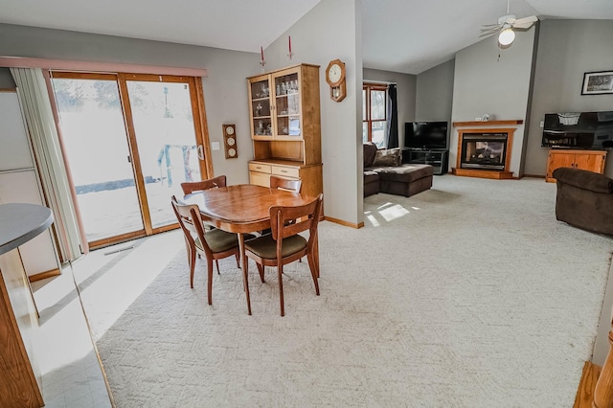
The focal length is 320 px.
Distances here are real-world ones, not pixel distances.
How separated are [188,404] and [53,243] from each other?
97.2 inches

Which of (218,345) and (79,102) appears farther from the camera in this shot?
(79,102)

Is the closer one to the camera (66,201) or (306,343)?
(306,343)

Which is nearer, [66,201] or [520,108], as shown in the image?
[66,201]

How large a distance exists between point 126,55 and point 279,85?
1820 millimetres

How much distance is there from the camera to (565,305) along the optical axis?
2.35 meters

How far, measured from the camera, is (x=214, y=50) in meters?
4.29

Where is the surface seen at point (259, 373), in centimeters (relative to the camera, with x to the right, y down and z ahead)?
(-27, 98, 183)

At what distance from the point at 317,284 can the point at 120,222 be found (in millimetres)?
2944

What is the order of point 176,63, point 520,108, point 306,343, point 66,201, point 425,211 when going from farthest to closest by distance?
1. point 520,108
2. point 425,211
3. point 176,63
4. point 66,201
5. point 306,343

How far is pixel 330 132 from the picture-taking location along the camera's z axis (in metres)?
4.12

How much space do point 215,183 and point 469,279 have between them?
2.71 meters

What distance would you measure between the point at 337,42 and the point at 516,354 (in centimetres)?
353

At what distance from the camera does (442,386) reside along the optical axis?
5.55 ft

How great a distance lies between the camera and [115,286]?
2.90 metres

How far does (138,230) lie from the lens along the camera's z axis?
412cm

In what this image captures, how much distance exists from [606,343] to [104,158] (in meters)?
4.85

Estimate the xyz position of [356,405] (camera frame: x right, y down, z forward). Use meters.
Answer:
(0.25, 1.02, 1.59)

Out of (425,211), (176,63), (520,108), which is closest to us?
(176,63)

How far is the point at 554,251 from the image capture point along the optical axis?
3.24 metres

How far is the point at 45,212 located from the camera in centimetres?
182

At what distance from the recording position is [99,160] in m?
3.74

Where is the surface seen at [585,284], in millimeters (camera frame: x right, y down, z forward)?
(2311, 670, 2613)
